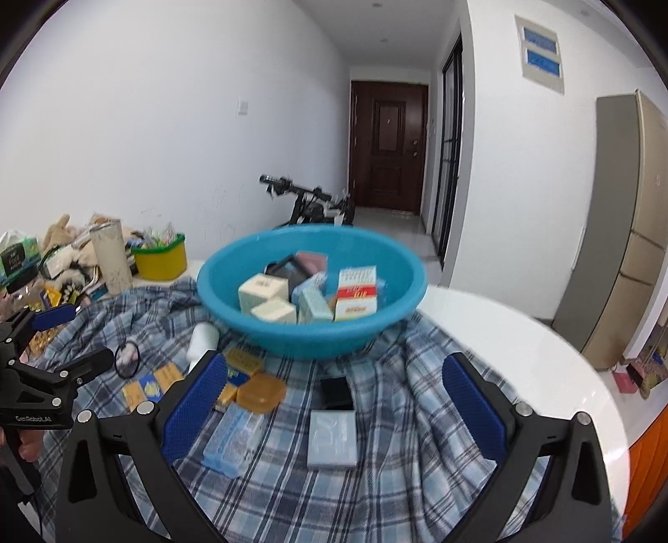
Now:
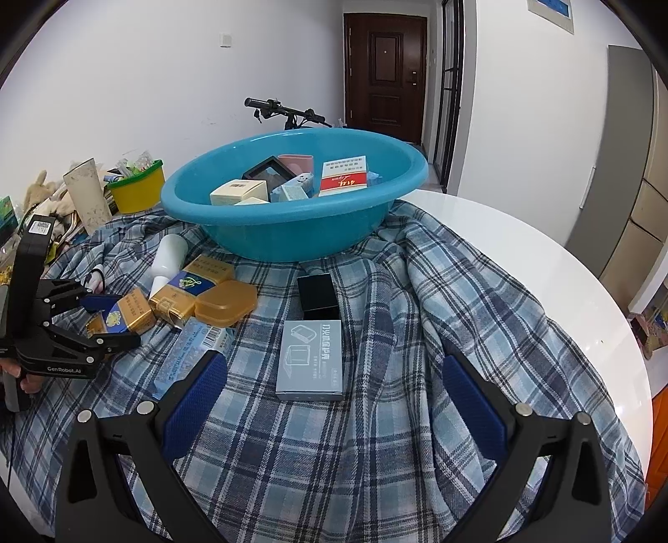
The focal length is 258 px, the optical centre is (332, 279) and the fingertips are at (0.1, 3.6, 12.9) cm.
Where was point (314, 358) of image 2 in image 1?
[335, 440]
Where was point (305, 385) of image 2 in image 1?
[329, 459]
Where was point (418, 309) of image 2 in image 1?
[413, 402]
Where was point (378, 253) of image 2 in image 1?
[383, 355]
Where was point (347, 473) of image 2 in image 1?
[362, 517]
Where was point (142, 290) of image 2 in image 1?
[177, 368]
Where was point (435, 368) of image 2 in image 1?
[424, 446]
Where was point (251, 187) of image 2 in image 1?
[275, 288]
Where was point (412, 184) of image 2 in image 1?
[415, 301]
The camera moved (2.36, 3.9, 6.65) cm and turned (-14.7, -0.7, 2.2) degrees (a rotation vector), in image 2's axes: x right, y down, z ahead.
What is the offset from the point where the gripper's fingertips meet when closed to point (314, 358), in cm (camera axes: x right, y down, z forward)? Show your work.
Same point in image 1: (335, 440)
Lens distortion: too large to triangulate
Depth ≈ 17.8 cm
Right of the camera ≈ -1.3 cm
Down from the camera ≈ 5.6 cm
Offset = (right, down, depth) - fingertips = (-1.3, 5.6, 17.8) - (0.1, 3.6, 12.9) = (-1.4, 2.0, 4.9) cm
If I closed now, would that point be between the fingertips? no
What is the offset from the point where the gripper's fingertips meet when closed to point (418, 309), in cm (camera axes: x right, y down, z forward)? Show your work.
Same point in image 1: (413, 402)
Lens distortion: too large to triangulate
Depth ≈ 21.5 cm
Right of the camera ≈ 7.4 cm
Down from the camera ≈ 2.6 cm
Offset = (right, down, depth) - fingertips = (7.4, 2.6, 21.5) - (0.1, 3.6, 12.9) = (7.3, -1.0, 8.6) cm
If I closed now, would that point be between the fingertips? no
